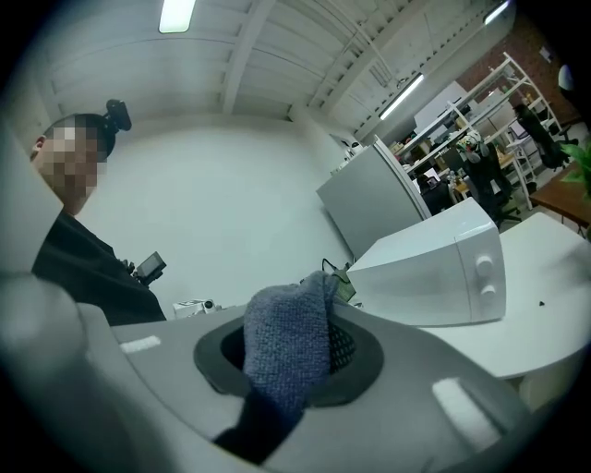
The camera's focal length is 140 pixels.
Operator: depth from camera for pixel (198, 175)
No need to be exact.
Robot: About 78 cm
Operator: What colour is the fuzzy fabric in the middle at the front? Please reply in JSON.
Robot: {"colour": "greyish blue"}
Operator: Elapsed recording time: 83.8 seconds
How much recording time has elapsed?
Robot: The elapsed recording time is 83.8 seconds.
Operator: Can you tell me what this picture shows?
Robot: A fisheye view of a workspace where a piece of fabric is held up in front of the camera, with a white appliance with knobs on a white table, a person in dark clothing on the left, and shelves and office chairs in the background.
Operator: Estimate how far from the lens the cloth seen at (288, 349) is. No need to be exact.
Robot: About 5 cm
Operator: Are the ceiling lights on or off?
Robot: Switched on
